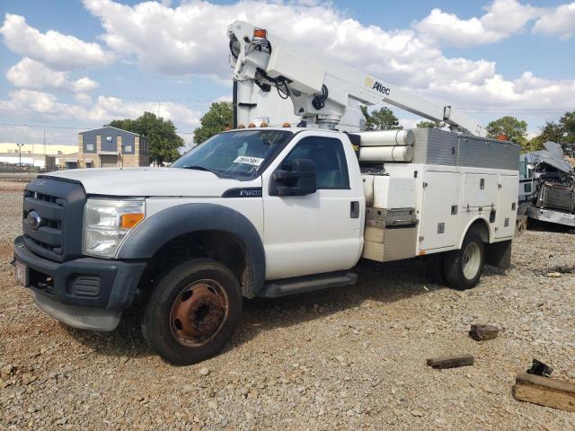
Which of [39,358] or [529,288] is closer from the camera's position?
[39,358]

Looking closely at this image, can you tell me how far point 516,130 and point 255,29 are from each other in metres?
42.7

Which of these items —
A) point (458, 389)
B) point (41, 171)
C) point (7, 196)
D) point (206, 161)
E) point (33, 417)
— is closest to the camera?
point (33, 417)

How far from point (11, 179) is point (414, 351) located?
4361 centimetres

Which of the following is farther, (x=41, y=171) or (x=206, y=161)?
(x=41, y=171)

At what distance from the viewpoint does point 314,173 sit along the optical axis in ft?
14.8

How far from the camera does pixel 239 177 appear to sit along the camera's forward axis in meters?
4.43

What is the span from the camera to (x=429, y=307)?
5836 mm

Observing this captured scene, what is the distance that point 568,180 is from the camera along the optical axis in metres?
14.9

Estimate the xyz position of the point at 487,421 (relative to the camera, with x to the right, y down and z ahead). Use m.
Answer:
(1.36, 1.40, 3.27)

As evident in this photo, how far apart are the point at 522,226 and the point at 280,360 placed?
5.46 meters

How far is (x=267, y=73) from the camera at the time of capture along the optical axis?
241 inches

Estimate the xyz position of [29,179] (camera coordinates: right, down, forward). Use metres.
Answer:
(-22.60, -3.18, 42.06)

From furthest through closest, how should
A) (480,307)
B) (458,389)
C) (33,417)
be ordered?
(480,307) → (458,389) → (33,417)

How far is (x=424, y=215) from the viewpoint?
574 cm

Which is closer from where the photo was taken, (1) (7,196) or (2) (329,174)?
(2) (329,174)

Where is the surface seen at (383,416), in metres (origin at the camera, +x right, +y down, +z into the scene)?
(0.65, 1.37, 3.28)

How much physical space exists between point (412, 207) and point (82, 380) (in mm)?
3881

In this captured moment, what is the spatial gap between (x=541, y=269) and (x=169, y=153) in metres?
67.1

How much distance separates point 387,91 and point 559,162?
33.6 ft

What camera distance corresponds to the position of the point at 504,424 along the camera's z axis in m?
3.25

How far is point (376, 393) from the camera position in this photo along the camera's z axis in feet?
11.7

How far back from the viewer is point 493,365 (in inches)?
165
